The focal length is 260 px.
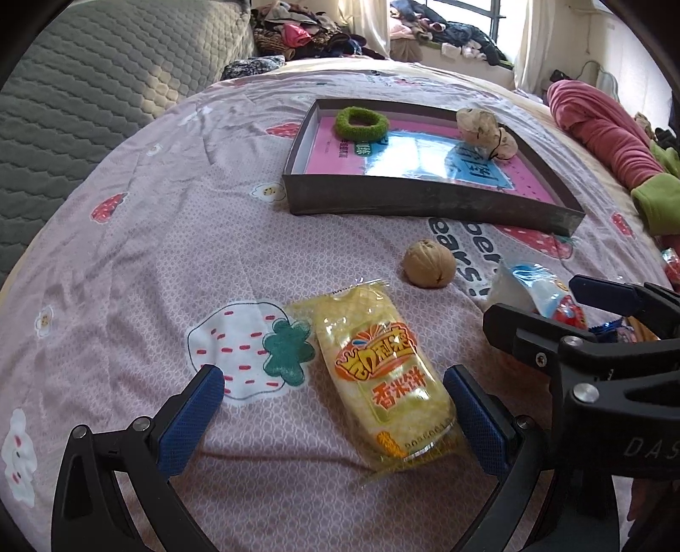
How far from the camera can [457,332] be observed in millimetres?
133

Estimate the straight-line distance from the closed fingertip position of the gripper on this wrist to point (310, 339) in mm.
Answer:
16

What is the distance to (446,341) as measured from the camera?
130 mm

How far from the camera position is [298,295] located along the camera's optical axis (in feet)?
0.492

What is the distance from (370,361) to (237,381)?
6.7 centimetres

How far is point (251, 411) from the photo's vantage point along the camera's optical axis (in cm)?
10.8

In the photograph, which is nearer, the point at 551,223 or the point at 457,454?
the point at 457,454

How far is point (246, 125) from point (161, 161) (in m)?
0.138

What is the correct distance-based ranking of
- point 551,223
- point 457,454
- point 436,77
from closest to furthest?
point 457,454
point 551,223
point 436,77

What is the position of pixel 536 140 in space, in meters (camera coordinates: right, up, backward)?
(0.397, 0.299, -0.339)

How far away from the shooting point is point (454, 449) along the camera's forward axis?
9.3 centimetres

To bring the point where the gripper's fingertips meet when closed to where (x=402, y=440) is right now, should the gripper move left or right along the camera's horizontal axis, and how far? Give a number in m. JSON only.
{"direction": "right", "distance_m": 0.025}

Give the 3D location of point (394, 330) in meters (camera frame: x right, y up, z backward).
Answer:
(0.025, -0.017, -0.109)

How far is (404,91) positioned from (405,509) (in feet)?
2.062

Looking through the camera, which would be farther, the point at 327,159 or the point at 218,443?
the point at 327,159

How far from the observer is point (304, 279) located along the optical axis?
15.8 centimetres

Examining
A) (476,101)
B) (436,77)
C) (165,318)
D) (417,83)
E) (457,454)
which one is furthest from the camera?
(436,77)

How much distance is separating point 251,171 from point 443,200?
0.187 meters

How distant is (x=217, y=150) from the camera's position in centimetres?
27.4

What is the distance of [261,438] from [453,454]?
0.087 metres

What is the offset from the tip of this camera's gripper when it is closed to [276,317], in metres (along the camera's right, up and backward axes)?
(-0.033, 0.020, -0.011)

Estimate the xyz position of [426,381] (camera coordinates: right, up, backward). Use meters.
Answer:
(0.036, -0.036, -0.096)

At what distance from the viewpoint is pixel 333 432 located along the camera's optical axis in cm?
10.2

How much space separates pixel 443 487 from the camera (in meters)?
0.085

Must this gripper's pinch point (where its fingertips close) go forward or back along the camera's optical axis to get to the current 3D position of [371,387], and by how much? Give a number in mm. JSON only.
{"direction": "back", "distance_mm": 34}

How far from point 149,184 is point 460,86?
2.924ft

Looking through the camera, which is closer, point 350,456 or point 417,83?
point 350,456
